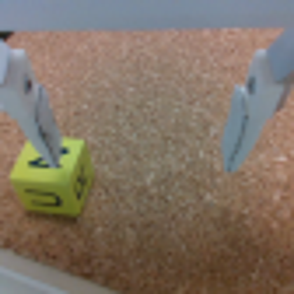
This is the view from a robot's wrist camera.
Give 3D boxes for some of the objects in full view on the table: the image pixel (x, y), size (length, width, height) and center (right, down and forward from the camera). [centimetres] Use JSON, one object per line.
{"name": "yellow letter cube", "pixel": [64, 187], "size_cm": [3.7, 3.6, 3.5], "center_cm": [-5.6, 1.9, 22.8]}

